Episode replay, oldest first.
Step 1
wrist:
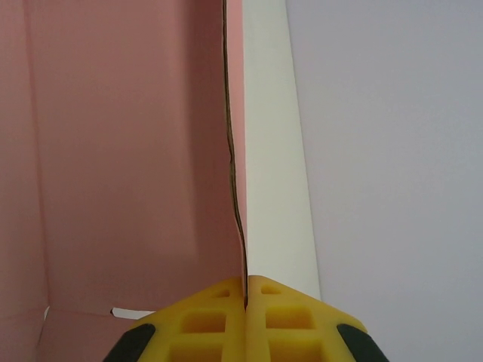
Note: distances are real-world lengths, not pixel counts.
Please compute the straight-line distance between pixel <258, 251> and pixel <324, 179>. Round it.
Approximately 23cm.
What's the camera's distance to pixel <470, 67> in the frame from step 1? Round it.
About 40cm from the camera.
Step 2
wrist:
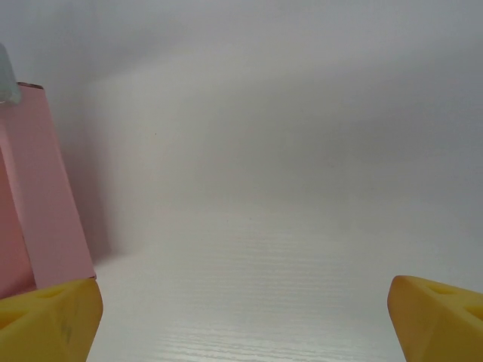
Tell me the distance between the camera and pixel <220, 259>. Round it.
21cm or so.
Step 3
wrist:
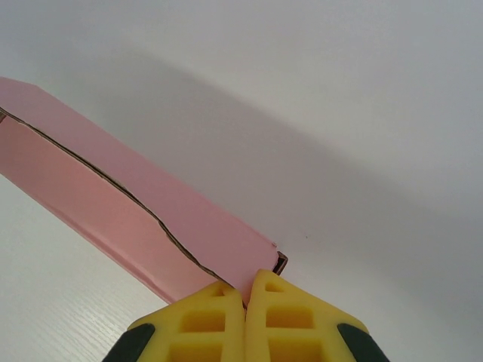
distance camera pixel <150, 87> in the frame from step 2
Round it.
25cm or so.
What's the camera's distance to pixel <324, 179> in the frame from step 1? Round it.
54cm.
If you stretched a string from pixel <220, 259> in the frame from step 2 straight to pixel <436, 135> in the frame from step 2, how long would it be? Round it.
Roughly 16cm.
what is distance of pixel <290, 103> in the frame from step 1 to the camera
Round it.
About 50cm.
